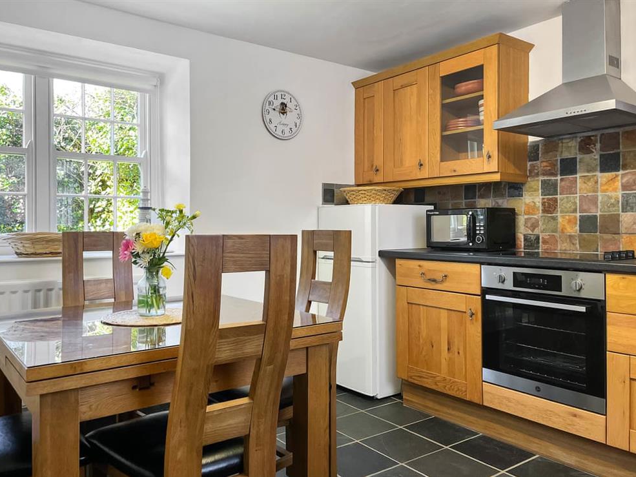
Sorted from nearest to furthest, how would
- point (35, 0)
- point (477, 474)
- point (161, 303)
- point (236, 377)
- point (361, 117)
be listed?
point (236, 377), point (161, 303), point (477, 474), point (35, 0), point (361, 117)

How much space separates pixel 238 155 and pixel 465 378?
198cm

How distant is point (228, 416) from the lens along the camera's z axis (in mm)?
1400

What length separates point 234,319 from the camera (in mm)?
1893

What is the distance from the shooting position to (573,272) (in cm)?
236

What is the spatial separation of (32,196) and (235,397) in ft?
6.31

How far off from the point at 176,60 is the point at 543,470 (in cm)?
304

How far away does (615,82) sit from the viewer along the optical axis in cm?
265

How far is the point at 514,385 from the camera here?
8.57ft

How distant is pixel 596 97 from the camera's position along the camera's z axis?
8.23 feet

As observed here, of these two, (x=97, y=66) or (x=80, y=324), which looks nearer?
(x=80, y=324)

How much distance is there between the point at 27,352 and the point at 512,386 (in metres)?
2.18

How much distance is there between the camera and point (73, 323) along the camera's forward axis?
1832 mm

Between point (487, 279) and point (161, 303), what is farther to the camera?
point (487, 279)

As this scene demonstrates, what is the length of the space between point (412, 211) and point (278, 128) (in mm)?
1095

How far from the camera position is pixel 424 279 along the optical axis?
3.07 m

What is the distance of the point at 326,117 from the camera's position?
3.93 metres

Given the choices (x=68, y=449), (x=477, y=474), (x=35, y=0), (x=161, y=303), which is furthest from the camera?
(x=35, y=0)

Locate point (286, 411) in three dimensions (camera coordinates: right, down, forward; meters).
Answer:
(-0.11, 0.62, 1.89)

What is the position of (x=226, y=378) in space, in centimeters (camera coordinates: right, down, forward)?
(-27, 41, 154)

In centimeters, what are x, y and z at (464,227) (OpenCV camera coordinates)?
(89, -7, 316)

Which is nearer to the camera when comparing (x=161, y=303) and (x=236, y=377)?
(x=236, y=377)

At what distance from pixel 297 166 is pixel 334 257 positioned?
1.76 metres
